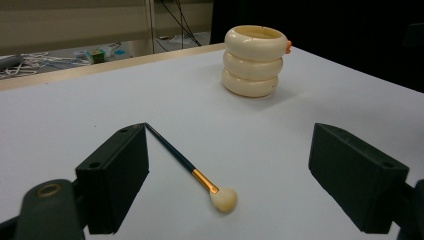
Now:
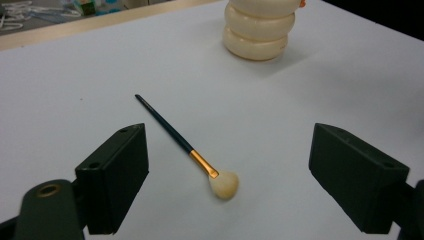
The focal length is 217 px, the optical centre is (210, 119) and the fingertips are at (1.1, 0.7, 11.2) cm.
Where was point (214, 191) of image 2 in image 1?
[215, 205]
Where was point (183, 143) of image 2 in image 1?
[186, 162]
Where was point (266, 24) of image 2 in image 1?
[258, 66]
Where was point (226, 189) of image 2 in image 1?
[226, 203]
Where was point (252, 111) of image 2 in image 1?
[249, 138]
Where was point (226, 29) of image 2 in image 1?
[224, 71]
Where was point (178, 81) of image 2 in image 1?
[181, 112]
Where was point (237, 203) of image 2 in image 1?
[237, 216]
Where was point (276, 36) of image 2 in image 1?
[268, 76]
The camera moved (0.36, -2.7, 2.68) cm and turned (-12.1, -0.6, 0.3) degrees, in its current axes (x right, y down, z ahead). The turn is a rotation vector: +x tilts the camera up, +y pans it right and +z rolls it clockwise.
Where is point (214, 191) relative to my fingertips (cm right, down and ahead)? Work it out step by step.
Same point in image 1: (215, 205)
Lens distortion: small
Without the rotation = (215, 205) rotated by (12.1, 0.6, -0.3) degrees = (217, 155)
Parallax in y = 155 − 191 = -36 px
Pixels from centre = 155 − 119 = 36 px
Depth = (focal length × move down − pixels from centre × move ahead) ÷ parallax = (217 × (-2.7) − 36 × 2.68) ÷ (-36) = (-585.9 − 96.48) ÷ (-36) = -682.38 ÷ (-36) = 19.0 cm
Right of the camera = (x − centre x) × depth ÷ focal length = (214 − 210) × 19.0 ÷ 217 = 0.4 cm
Down from the camera = (y − centre y) × depth ÷ focal length = (191 − 119) × 19.0 ÷ 217 = 6.3 cm
Offset = (right, down, depth) − fingertips = (0.4, 6.3, 19.0) − (1.1, 0.7, 11.2) = (-0.7, 5.6, 7.8) cm
Would closing now pinch that exact spot? no
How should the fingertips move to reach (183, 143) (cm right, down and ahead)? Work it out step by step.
Same point in image 1: (186, 162)
Lens distortion: small
Without the rotation = (186, 162) rotated by (12.1, 0.6, -0.3) degrees = (189, 116)
Parallax in y = 116 − 143 = -27 px
Pixels from centre = 116 − 119 = -3 px
Depth = (focal length × move down − pixels from centre × move ahead) ÷ parallax = (217 × (-2.7) − (-3) × 2.68) ÷ (-27) = (-585.9 − (-8.04)) ÷ (-27) = -577.86 ÷ (-27) = 21.4 cm
Right of the camera = (x − centre x) × depth ÷ focal length = (183 − 210) × 21.4 ÷ 217 = -2.7 cm
Down from the camera = (y − centre y) × depth ÷ focal length = (143 − 119) × 21.4 ÷ 217 = 2.4 cm
Offset = (right, down, depth) − fingertips = (-2.7, 2.4, 21.4) − (1.1, 0.7, 11.2) = (-3.8, 1.7, 10.2) cm
Would closing now pinch that exact spot? no
